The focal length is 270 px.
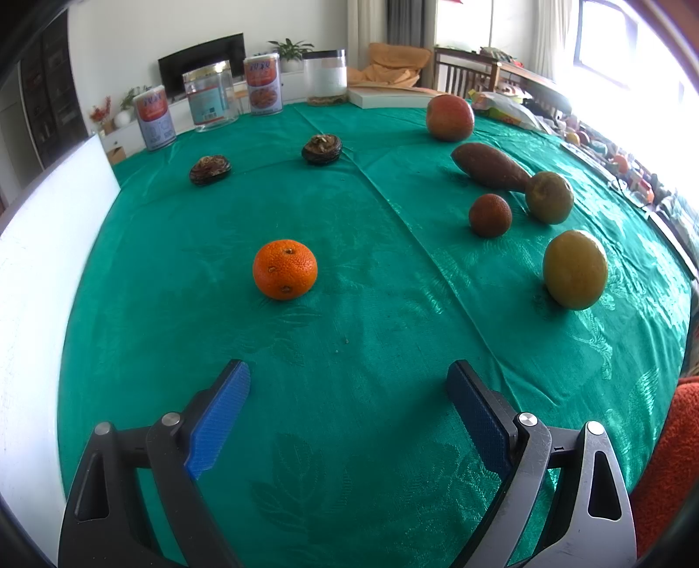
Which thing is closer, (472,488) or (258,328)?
(472,488)

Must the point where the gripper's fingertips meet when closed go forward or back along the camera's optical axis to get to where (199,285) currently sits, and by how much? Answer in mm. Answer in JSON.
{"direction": "forward", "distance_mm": 20}

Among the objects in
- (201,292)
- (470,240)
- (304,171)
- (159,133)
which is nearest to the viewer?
(201,292)

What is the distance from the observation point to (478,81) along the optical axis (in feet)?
4.590

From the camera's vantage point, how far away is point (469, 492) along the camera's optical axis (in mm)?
79

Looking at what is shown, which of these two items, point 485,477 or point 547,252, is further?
point 547,252

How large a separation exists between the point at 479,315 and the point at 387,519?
0.111m

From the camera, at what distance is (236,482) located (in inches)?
3.33

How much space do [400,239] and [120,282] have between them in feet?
0.697

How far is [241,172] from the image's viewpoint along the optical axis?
246 millimetres

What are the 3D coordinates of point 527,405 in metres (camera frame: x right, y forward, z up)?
(0.088, 0.100, -0.057)

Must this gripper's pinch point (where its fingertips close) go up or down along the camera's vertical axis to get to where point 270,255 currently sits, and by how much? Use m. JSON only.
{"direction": "up", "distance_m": 0.051}

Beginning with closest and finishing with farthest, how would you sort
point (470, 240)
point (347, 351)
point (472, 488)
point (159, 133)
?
1. point (472, 488)
2. point (347, 351)
3. point (470, 240)
4. point (159, 133)

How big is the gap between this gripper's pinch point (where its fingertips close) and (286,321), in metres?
0.035

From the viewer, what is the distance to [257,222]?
0.619ft

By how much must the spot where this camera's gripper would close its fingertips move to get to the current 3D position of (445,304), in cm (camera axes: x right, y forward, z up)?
(5.4, 0.9, 2.6)

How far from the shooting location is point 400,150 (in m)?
0.270

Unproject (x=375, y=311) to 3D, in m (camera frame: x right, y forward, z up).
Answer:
(0.015, 0.138, -0.012)

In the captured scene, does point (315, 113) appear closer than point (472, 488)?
No

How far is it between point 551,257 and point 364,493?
0.160 m

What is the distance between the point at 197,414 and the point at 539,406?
147 mm

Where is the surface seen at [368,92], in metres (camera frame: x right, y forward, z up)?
(0.043, 0.405, 0.366)

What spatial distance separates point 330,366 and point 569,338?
0.471 feet

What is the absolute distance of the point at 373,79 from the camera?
1.671m

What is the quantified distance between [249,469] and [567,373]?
0.167 m

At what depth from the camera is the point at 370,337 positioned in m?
0.129

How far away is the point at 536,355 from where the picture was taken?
0.116 m
